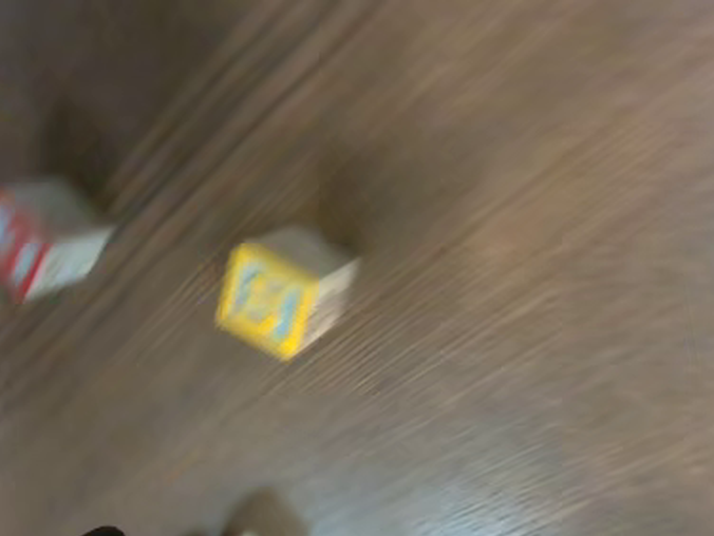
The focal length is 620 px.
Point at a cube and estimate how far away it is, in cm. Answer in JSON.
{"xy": [291, 274], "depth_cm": 19.9}
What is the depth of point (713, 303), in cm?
19.0
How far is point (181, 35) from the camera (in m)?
0.212
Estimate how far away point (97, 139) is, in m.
0.240
